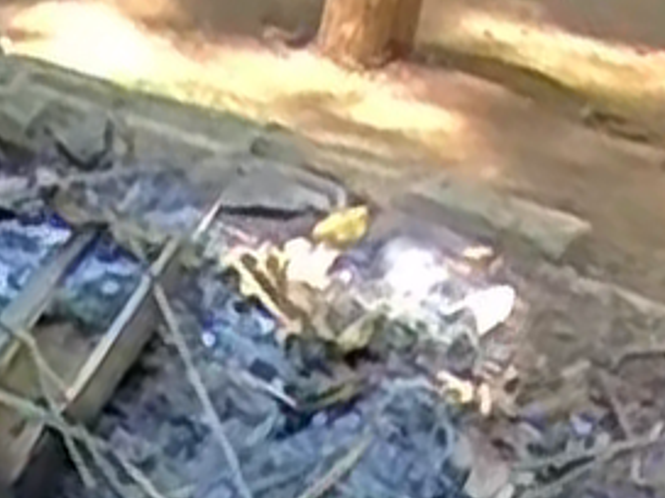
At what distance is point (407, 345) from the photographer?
181.3 cm

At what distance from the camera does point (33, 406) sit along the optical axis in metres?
1.353

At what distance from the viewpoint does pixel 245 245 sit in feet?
6.443

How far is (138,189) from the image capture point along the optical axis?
2132 millimetres

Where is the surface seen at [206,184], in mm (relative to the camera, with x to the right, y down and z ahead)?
(-150, -78, 2125)

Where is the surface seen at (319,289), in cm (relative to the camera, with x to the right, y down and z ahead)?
(-1.4, 4.3, 189.1)

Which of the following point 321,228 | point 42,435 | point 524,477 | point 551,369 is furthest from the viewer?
point 321,228

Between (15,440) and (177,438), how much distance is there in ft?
0.452

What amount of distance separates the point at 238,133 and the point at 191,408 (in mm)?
824

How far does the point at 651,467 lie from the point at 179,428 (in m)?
0.410

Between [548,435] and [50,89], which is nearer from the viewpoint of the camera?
[548,435]

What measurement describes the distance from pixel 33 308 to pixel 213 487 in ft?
0.777

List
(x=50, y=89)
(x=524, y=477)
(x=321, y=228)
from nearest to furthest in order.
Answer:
(x=524, y=477) → (x=321, y=228) → (x=50, y=89)

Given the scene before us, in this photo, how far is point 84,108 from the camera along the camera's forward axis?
227.4cm

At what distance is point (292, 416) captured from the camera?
1.541m

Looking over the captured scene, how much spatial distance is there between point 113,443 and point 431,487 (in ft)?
0.899

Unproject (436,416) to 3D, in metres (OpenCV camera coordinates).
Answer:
(0.098, 0.158, 1.666)

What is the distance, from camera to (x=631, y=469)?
1.536 meters

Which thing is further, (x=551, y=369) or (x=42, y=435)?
(x=551, y=369)

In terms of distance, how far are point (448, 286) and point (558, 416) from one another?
269 mm

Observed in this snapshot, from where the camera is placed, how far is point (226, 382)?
5.119 feet

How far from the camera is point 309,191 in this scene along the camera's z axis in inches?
81.78
